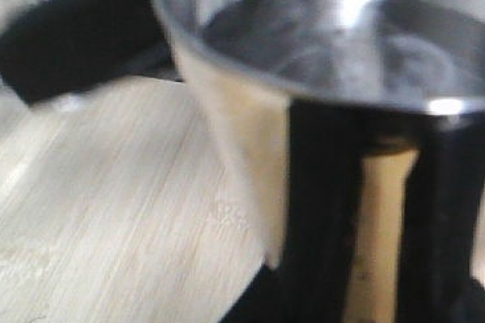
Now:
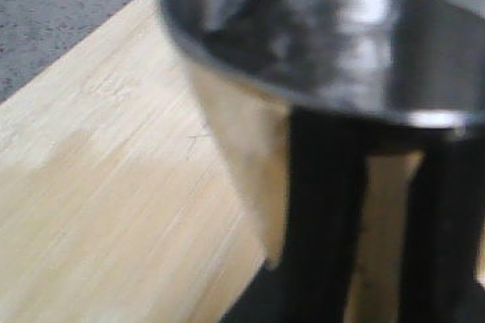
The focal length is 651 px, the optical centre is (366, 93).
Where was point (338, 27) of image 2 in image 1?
moved
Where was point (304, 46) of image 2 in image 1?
moved
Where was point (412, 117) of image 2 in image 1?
moved
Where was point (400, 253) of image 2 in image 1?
on the gripper
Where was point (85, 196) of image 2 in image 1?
out of view
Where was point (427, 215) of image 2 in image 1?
on the gripper
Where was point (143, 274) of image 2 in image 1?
out of view
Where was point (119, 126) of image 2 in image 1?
out of view
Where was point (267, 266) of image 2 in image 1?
on the gripper
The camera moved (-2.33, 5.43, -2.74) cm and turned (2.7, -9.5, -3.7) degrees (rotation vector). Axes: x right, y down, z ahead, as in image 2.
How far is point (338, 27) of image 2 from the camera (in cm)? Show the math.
Match in image 1: it moved, so can't triangulate
Depth by eye: about 10.6 cm
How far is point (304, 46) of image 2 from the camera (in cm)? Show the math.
Match in image 1: it moved, so can't triangulate
Depth by eye: about 10.3 cm
